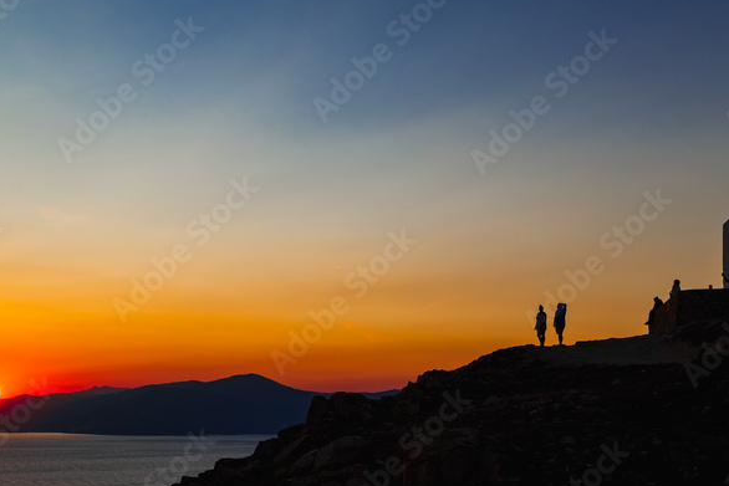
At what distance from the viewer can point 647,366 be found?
78.7 ft

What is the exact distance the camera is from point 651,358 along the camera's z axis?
2665 cm

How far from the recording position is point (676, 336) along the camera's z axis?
92.9ft

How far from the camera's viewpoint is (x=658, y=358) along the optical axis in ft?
86.8

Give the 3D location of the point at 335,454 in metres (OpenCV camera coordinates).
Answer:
(-0.63, 4.60, 18.32)

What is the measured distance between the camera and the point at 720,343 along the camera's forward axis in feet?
83.2

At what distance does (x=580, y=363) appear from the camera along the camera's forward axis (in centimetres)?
2653

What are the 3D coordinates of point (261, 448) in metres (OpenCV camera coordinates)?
(-2.61, 5.27, 21.82)

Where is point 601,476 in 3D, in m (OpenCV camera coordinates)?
(4.30, 4.25, 14.83)

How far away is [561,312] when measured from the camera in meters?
33.5

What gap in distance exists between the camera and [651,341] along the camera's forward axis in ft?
96.7

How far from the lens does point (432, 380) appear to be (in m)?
25.3
